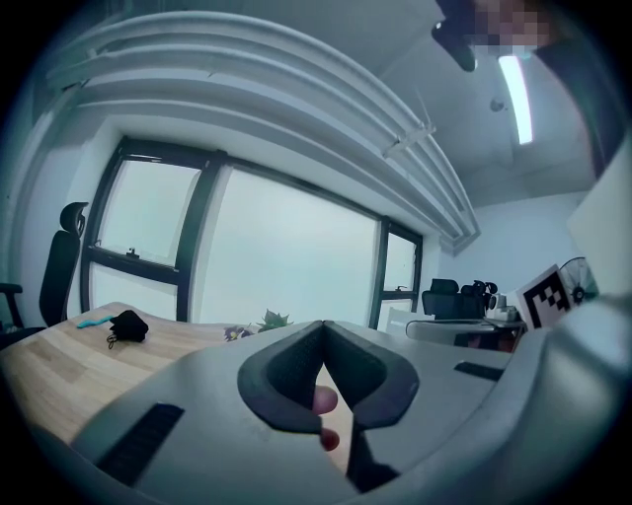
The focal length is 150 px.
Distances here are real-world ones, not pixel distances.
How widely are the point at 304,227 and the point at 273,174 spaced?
1.610ft

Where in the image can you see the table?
(49, 364)

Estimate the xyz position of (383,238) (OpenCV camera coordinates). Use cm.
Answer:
(71.3, -13.6, 156.5)

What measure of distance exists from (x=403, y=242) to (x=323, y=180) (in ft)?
4.549

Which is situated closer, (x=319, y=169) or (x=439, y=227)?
(x=319, y=169)

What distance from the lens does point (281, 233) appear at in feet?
3.692

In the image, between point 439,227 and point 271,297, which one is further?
point 439,227

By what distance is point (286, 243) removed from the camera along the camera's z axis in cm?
114.1

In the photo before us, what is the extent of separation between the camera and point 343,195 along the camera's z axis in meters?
1.324

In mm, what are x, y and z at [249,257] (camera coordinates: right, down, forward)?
(-495, 53, 1001)

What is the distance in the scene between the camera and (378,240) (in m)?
1.569

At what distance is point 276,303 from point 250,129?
3.903ft

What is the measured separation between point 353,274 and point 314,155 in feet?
3.594

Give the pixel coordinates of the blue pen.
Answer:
(92, 323)

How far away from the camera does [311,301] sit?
1.218 m

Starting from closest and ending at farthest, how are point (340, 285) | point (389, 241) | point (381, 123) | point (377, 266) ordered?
point (381, 123) → point (340, 285) → point (377, 266) → point (389, 241)

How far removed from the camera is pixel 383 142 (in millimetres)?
851

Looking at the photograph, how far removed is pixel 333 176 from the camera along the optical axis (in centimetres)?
104.1

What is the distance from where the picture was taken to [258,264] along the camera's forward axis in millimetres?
1029
